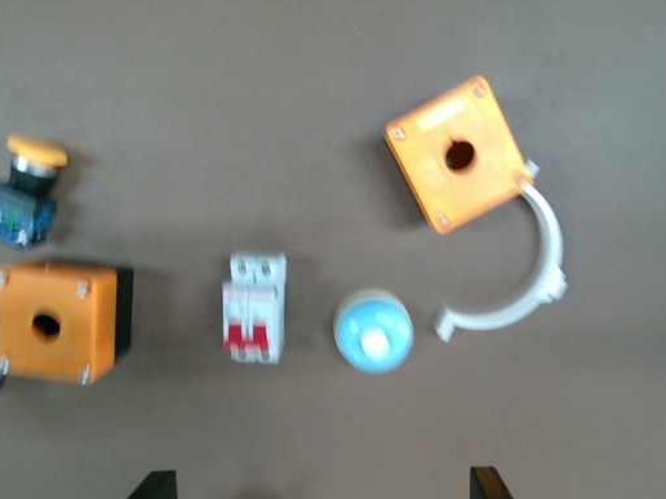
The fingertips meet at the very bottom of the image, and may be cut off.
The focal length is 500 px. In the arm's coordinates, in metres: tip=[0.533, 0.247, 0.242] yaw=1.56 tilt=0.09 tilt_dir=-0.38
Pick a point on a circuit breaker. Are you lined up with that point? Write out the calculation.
Circuit breaker: at (253, 307)
Going straight down, the gripper lands at: (349, 313)
Error right in the image ≈ -0.065 m
Error up in the image ≈ 0.014 m
Image right, in the arm's axes = (cos(yaw), sin(yaw)) = (cos(1.56), sin(1.56)) = (0.011, 1.000)
Image up, in the arm's axes = (-sin(yaw), cos(yaw)) = (-1.000, 0.011)
Move = error right * image right + error up * image up = -0.065 * (0.011, 1.000) + 0.014 * (-1.000, 0.011) = (-0.015, -0.065) m
Target = tip + move = (0.533, 0.247) + (-0.015, -0.065) = (0.518, 0.182) m
Distance to move = sqrt((-0.015)^2 + (-0.065)^2) = 0.067 m
Lined up (within 0.02 m)? 0.067 >= 0.02, so no
